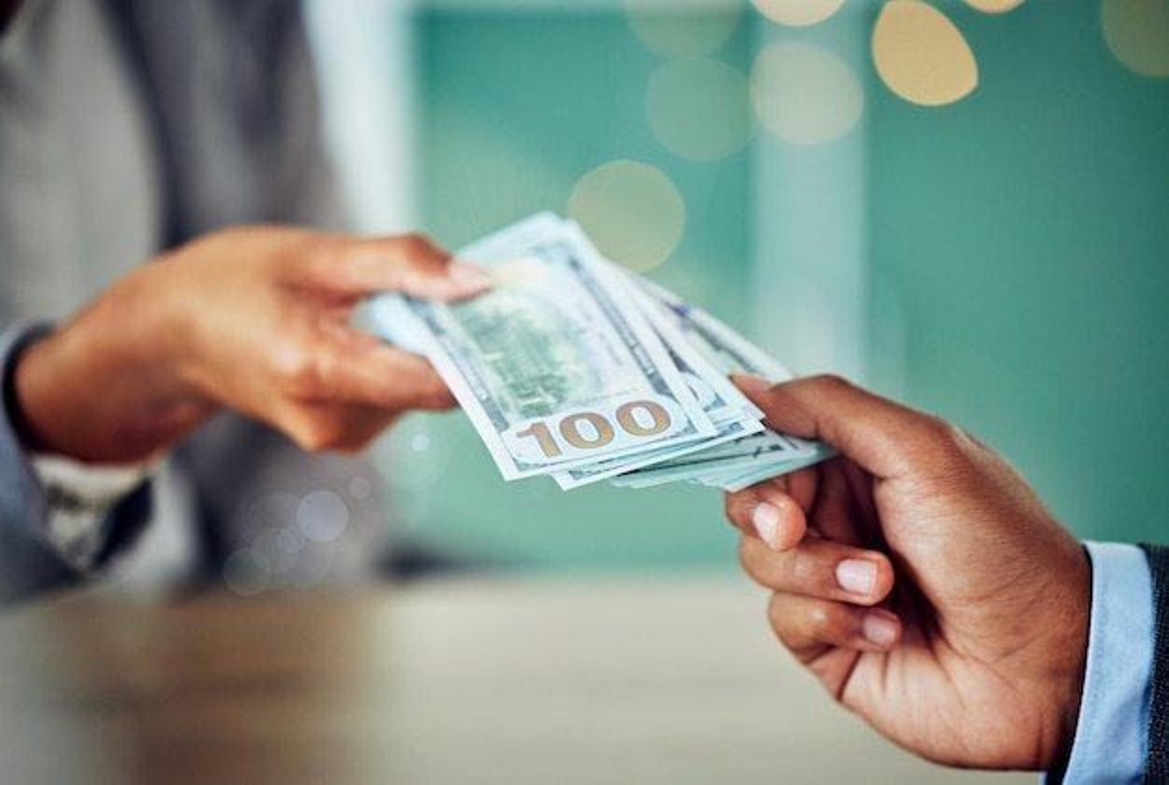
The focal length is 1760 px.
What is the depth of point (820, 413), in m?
0.554
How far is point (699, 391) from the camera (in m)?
0.575
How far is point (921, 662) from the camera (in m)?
0.577
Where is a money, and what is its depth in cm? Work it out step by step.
Pixel: (592, 371)
Opposite edges: (380, 296), (816, 460)
Size in the image = sqrt((816 - 380)**2 + (460 - 296)**2) = 466 px
Real size ~ 16.0 cm
Distance = focal length * real size / size in the image = 1760 * 16.0 / 466 = 60.4 cm
